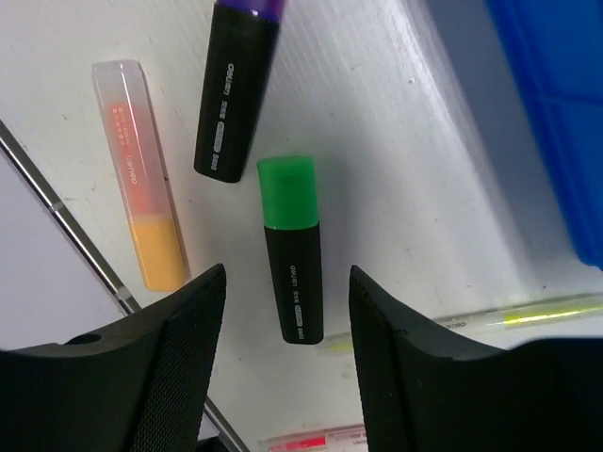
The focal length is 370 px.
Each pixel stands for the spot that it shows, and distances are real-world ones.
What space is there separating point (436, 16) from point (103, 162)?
0.573 ft

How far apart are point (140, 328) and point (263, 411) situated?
0.196 m

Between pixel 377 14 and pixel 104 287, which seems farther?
pixel 104 287

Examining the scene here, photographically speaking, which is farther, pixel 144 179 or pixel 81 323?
pixel 81 323

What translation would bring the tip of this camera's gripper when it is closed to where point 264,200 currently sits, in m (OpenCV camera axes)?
(-0.011, -0.031, 0.025)

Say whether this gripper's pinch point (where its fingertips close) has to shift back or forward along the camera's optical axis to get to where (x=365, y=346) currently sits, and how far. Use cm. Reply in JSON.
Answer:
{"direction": "back", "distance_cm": 4.1}

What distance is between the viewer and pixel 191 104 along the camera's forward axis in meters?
0.176

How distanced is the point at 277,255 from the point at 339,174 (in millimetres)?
49

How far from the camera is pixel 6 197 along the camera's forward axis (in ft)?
0.703

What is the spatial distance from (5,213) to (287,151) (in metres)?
0.179

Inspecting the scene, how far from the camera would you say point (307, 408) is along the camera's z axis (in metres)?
0.242

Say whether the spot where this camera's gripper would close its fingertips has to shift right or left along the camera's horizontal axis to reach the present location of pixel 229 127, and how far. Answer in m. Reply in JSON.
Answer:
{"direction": "left", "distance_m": 0.026}

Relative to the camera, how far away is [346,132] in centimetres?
16.8

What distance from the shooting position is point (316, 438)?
251mm

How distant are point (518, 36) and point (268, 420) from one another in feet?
0.841

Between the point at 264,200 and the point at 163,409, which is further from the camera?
the point at 264,200

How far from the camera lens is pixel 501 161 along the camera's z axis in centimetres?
16.1

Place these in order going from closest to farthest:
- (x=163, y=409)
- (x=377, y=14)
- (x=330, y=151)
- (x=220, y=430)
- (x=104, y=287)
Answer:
(x=163, y=409) < (x=377, y=14) < (x=330, y=151) < (x=104, y=287) < (x=220, y=430)

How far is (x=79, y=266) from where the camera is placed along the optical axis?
22.6 centimetres

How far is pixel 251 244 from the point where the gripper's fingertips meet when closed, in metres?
0.056

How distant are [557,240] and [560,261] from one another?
11 millimetres

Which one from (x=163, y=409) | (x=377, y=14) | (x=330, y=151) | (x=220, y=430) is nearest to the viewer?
(x=163, y=409)

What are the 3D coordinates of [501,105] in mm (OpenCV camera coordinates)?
(84, -53, 153)

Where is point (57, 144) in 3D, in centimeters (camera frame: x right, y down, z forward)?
(-13.2, -4.7, 19.7)

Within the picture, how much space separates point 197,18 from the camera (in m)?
0.160

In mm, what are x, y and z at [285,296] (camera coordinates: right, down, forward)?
(-9, 33, 192)

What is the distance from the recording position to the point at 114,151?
0.177m
